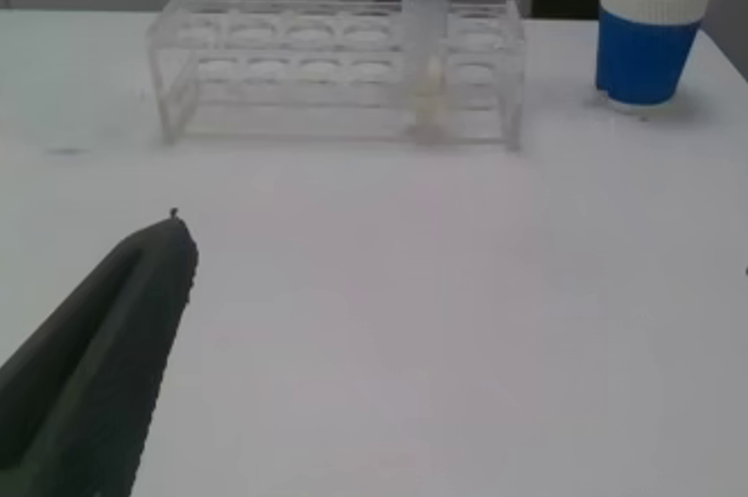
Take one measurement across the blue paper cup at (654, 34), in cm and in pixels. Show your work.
True size ≈ 6.4 cm
Edges: (601, 31), (695, 37)
Size in the image = sqrt((695 - 601)^2 + (37 - 31)^2) = 94 px
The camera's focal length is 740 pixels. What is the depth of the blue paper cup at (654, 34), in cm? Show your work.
Depth = focal length * true size / size in the image = 740 * 6.4 / 94 = 50.4 cm
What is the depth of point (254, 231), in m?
0.415
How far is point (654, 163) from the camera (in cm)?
48.1
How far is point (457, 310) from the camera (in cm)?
36.7
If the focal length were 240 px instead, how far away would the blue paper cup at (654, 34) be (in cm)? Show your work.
Depth = focal length * true size / size in the image = 240 * 6.4 / 94 = 16.3 cm
